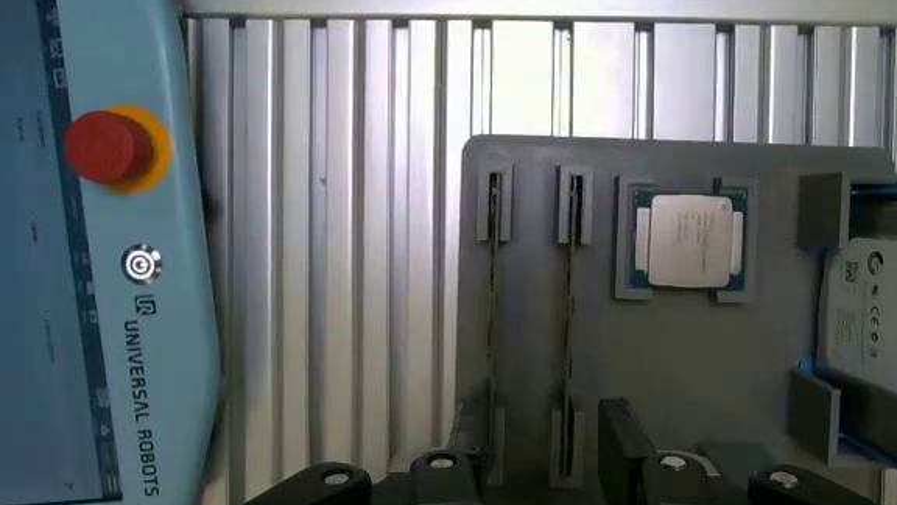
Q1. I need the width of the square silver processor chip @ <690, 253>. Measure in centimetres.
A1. about 3.8 cm

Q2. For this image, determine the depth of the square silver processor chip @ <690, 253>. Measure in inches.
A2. about 11.0 in

